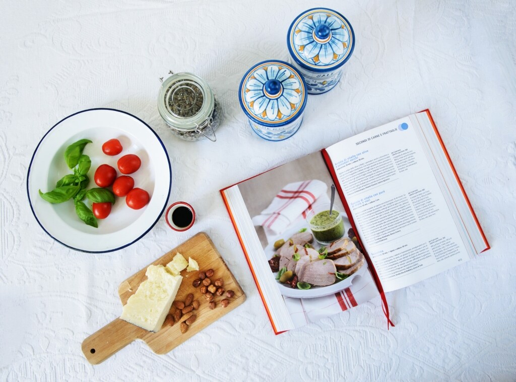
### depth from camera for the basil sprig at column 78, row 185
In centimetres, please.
69.5cm, roughly.

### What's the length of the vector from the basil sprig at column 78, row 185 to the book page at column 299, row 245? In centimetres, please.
I get 37.5cm.

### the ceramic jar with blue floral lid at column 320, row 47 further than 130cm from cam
No

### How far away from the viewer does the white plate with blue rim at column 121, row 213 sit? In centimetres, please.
It's roughly 71.7cm from the lens.

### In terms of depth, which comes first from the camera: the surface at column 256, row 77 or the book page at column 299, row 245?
Going with the surface at column 256, row 77.

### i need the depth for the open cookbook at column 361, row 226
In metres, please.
0.711m, roughly.

